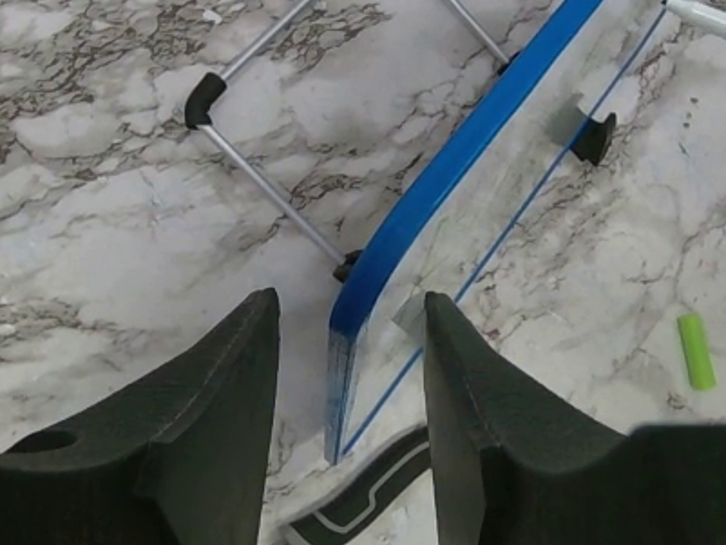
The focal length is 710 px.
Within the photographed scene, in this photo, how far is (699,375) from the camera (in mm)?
398

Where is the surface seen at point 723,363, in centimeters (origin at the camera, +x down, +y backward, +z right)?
(5.3, -41.2, 21.1)

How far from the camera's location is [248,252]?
0.315 m

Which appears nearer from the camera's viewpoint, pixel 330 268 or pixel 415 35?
pixel 330 268

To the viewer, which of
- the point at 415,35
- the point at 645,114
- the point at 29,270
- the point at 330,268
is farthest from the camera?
the point at 645,114

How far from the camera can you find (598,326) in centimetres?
38.1

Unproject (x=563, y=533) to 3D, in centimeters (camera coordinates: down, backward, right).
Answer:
(1.8, -5.0, 1.4)

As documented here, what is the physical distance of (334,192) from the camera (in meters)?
0.333

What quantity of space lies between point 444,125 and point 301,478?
0.603 feet

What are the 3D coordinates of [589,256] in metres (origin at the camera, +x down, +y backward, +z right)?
(-0.009, -0.384, 0.124)

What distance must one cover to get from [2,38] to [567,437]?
0.958 feet

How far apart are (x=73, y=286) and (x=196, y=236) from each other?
0.174 ft

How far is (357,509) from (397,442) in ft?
0.116

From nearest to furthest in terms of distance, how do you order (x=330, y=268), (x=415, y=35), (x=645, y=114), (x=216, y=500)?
(x=216, y=500)
(x=330, y=268)
(x=415, y=35)
(x=645, y=114)

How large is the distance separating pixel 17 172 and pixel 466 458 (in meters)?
0.260

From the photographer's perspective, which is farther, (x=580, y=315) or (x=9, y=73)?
(x=580, y=315)

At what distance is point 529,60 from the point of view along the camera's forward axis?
0.406ft

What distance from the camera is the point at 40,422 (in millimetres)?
278

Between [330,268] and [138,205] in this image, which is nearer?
[138,205]

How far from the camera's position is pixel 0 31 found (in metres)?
0.286

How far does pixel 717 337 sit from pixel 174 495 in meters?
0.406

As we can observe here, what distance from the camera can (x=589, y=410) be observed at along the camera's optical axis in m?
0.373

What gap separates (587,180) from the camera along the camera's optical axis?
39.0cm
